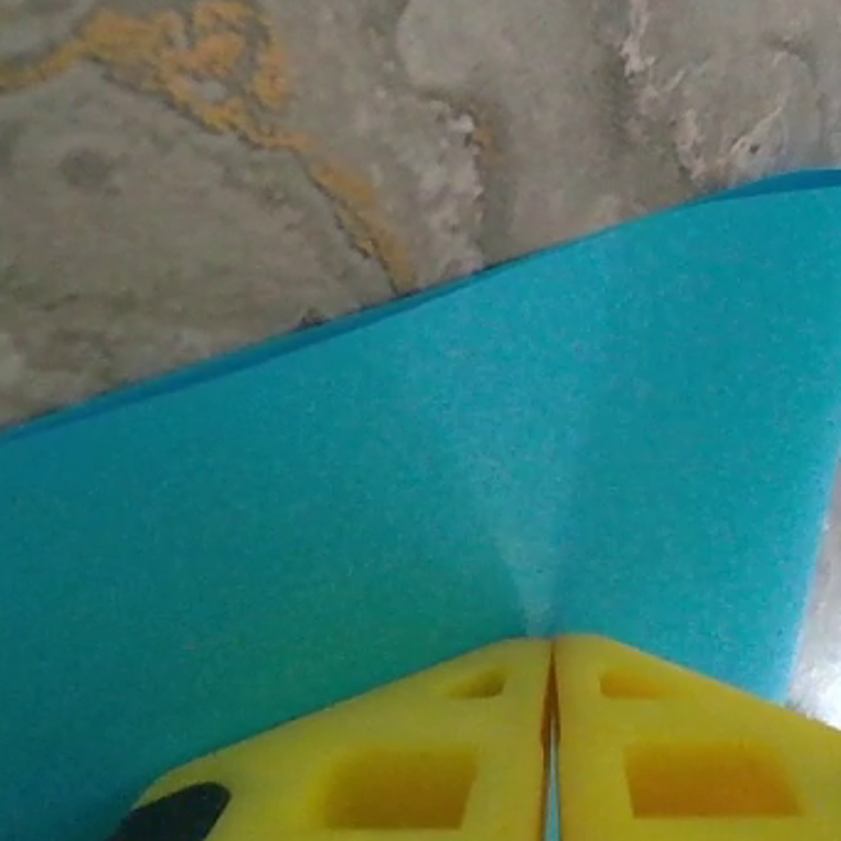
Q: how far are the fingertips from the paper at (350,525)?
Estimated at 0.036 meters.

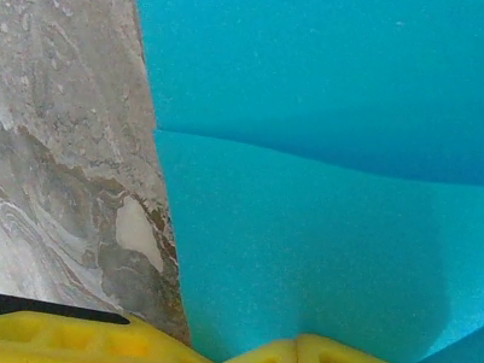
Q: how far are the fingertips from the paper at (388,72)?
Estimated at 0.059 meters.

